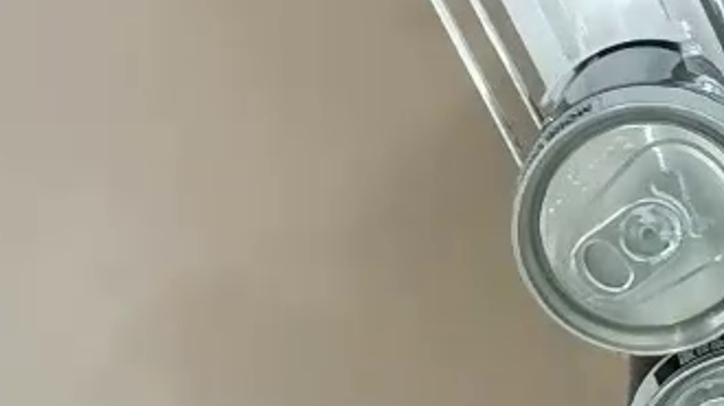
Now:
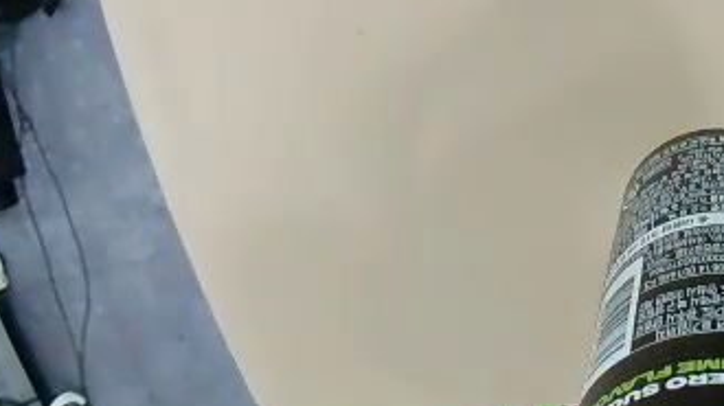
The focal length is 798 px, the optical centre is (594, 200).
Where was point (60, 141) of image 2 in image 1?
out of view
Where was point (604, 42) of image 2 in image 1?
[156, 254]
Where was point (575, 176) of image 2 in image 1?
[185, 389]
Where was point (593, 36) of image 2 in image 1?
[145, 249]
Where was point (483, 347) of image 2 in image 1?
out of view
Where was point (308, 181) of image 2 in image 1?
out of view
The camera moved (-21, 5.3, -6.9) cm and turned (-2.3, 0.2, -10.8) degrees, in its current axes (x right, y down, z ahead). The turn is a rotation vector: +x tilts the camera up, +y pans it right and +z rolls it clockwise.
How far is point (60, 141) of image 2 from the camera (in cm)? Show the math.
Match in image 1: out of view, so can't triangulate
Depth by eye ≈ 149.7 cm
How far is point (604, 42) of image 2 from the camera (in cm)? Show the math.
Match in image 1: (156, 254)
Lens distortion: too large to triangulate
Depth by eye ≈ 40.2 cm
